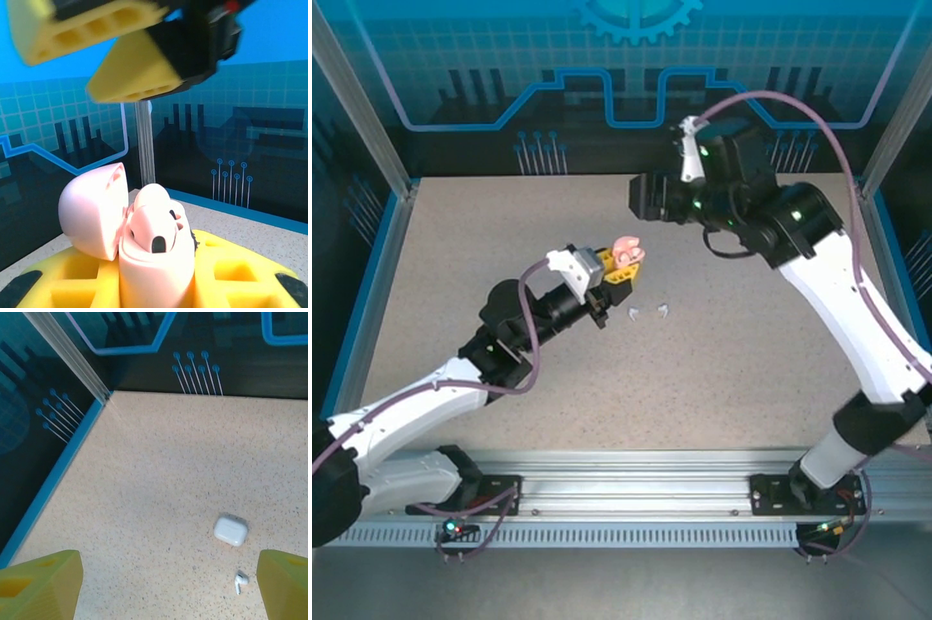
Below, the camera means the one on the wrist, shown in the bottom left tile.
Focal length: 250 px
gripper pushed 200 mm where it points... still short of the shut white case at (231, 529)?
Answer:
Yes.
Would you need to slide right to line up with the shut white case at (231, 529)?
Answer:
Yes.
